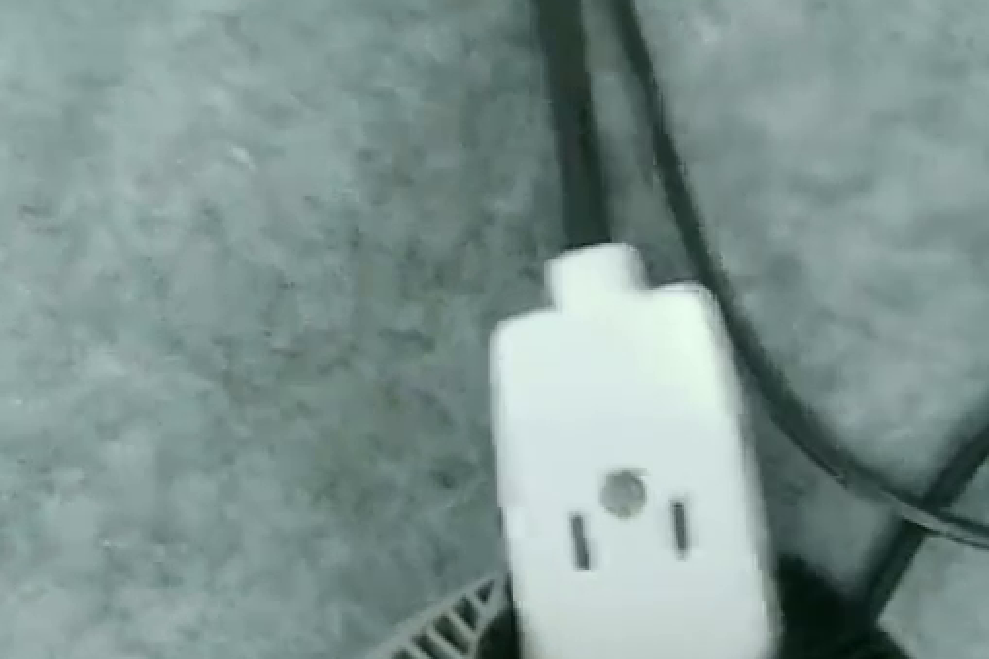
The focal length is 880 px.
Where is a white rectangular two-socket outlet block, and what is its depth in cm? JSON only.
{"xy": [636, 543], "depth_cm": 10.0}
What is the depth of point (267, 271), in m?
0.12
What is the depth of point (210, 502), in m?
0.12
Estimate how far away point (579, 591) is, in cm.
10.1
